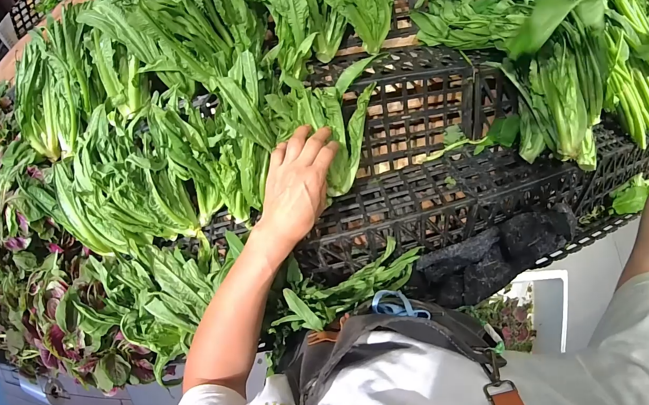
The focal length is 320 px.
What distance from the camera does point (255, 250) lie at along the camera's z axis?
34.8cm

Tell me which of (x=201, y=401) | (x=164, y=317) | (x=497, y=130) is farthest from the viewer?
(x=497, y=130)

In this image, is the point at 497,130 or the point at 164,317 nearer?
the point at 164,317

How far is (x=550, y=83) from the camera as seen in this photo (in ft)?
1.039

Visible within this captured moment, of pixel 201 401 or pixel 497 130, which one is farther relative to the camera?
pixel 497 130

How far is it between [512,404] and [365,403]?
11.1cm

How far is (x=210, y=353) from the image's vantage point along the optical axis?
30.6 centimetres

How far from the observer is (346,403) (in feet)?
0.733

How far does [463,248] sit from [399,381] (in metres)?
0.279

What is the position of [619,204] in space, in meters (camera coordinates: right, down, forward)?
(0.586, 0.007, 0.447)

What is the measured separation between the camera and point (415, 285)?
1.691ft

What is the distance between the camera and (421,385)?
0.707ft

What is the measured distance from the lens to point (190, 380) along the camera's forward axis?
30.1 cm

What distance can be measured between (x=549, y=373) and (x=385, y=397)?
138mm

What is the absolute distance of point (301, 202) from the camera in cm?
35.8

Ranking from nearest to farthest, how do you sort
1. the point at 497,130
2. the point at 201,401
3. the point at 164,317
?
the point at 201,401 < the point at 164,317 < the point at 497,130

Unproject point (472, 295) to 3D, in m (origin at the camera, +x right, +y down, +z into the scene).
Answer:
(0.214, 0.140, 0.426)

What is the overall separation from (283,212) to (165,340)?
0.878 ft

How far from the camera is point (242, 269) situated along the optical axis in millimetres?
342

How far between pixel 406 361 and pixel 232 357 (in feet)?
0.606

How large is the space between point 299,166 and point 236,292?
157mm

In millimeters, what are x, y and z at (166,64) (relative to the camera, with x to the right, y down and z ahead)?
(-221, -182, 373)
